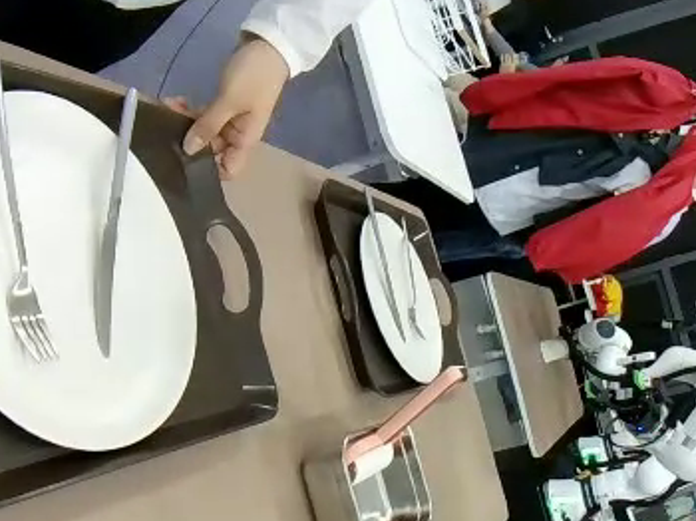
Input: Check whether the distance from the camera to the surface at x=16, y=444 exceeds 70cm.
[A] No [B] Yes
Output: A
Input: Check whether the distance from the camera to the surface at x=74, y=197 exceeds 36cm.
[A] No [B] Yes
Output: B
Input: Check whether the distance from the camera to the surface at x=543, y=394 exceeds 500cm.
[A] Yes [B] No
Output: B
